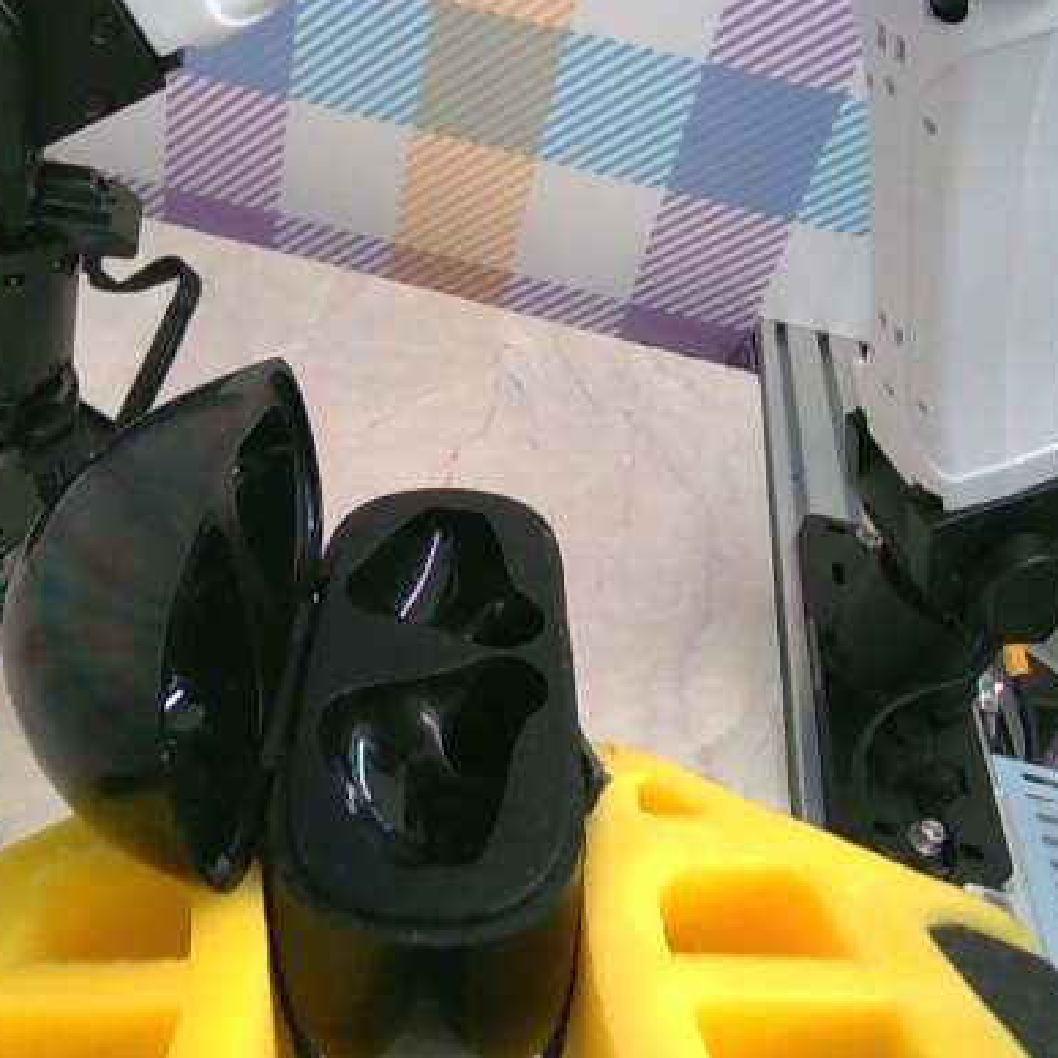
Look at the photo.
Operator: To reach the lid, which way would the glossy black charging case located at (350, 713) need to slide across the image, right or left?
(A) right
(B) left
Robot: B
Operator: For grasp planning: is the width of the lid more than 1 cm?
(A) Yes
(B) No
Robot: A
